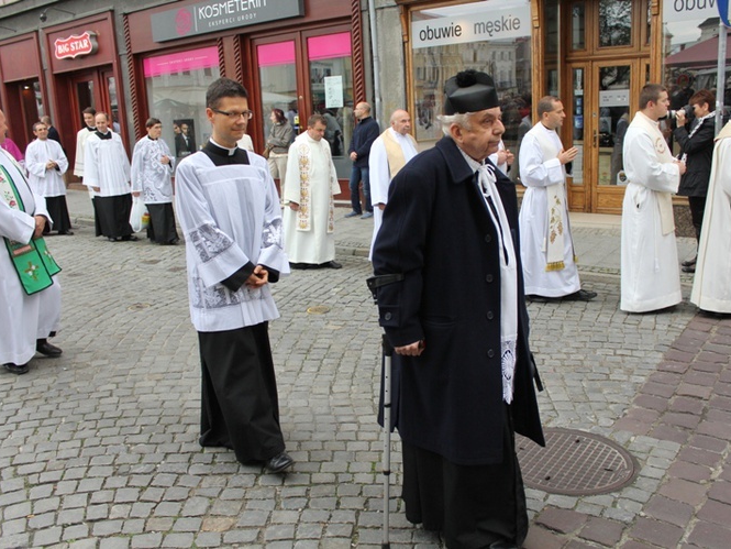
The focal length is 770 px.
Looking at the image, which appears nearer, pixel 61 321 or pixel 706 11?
pixel 61 321

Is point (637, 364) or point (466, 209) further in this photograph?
point (637, 364)

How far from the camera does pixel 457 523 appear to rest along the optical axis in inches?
128

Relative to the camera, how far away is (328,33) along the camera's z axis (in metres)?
14.1

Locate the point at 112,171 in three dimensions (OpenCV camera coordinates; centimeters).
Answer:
(-421, -172, 1281)

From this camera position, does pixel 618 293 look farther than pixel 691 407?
Yes

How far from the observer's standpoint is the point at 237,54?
15622 millimetres

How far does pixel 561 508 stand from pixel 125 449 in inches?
99.2

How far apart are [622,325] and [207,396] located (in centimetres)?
386

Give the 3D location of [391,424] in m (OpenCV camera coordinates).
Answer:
(0.12, 0.68, 3.47)

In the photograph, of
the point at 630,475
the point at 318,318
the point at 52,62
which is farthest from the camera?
the point at 52,62

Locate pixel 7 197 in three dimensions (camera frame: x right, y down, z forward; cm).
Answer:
(-273, -59, 587)

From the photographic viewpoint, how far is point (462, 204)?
121 inches

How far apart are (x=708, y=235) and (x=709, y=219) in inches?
5.6

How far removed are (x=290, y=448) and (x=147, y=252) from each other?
7670mm

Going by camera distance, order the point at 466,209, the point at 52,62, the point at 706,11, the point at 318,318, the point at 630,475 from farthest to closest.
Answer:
the point at 52,62 > the point at 706,11 > the point at 318,318 > the point at 630,475 > the point at 466,209

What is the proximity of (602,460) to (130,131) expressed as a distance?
16698 millimetres

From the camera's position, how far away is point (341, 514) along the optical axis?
3.77m

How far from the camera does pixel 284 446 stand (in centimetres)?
423

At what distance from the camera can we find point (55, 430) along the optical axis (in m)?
4.91

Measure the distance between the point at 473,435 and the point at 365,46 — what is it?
11.3 meters

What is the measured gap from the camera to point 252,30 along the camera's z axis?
15.3 m

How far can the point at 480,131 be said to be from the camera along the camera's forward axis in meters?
3.07
